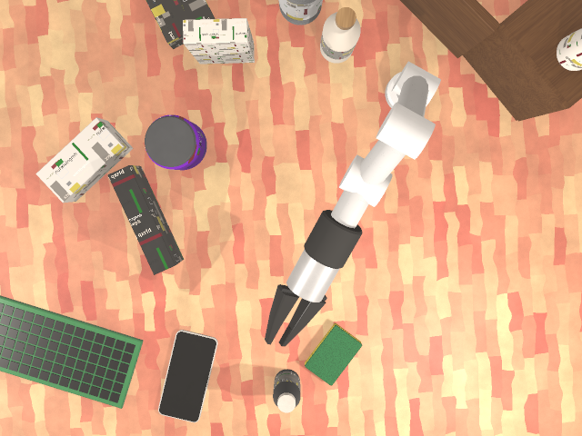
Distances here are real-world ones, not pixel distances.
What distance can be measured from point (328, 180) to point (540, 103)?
1.253 ft

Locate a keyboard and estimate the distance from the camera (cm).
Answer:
[66,352], 130.6 cm

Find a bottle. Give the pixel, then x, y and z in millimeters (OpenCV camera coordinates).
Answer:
(340, 35), at (76, -281, 1116)

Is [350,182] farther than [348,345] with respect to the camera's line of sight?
No

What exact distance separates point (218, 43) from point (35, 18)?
40.4 cm

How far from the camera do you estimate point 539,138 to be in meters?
1.298

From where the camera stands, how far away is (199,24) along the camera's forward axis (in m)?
1.096

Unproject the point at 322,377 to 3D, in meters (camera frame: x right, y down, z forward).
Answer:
(0.056, 0.286, 1.298)

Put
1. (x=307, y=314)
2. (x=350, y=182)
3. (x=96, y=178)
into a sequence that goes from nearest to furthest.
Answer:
(x=350, y=182) → (x=307, y=314) → (x=96, y=178)

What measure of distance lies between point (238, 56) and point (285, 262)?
373 mm

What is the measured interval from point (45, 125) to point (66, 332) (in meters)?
0.375

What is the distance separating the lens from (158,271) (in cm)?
121.7

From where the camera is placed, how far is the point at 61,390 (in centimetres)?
132.6

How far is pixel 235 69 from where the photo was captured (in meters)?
1.293

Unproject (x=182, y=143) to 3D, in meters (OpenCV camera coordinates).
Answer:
(-0.175, -0.121, 1.164)

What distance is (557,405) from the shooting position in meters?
1.324

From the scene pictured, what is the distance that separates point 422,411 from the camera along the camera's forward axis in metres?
1.326

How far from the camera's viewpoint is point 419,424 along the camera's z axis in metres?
1.327

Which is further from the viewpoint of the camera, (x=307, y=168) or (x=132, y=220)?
(x=307, y=168)
